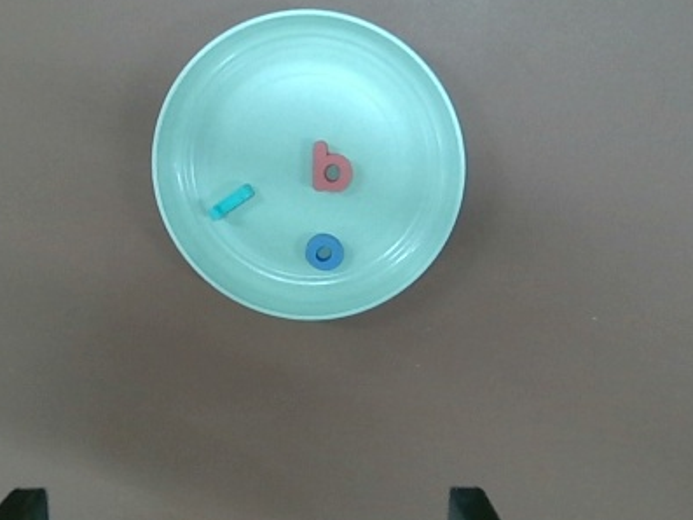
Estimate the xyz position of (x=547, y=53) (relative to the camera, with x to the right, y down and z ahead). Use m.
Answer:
(0.122, -0.127, 0.422)

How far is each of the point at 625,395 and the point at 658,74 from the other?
0.722ft

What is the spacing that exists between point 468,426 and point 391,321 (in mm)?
100

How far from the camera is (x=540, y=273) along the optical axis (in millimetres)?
467

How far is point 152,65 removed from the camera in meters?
0.429

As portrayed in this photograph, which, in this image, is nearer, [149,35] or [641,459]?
[149,35]

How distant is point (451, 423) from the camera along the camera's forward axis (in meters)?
0.506

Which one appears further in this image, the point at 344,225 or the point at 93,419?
the point at 93,419

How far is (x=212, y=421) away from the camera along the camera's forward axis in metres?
0.513

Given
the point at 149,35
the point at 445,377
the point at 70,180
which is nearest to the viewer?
the point at 149,35

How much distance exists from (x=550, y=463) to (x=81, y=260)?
0.374m

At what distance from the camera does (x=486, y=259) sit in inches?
18.32

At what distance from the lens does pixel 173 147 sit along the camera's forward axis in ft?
1.407

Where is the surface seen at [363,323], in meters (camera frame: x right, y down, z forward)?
(0.011, 0.045, 0.483)

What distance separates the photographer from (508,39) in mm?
420

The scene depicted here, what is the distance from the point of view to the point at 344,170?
0.442m

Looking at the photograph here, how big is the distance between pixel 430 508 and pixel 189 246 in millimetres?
275

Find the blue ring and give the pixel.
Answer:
[323, 252]
